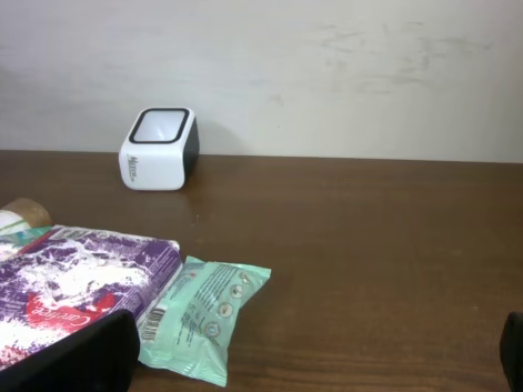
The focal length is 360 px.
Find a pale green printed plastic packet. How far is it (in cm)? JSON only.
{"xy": [187, 329], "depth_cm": 25.6}
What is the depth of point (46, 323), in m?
0.24
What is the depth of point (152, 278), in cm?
29.0
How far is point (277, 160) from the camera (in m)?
0.62
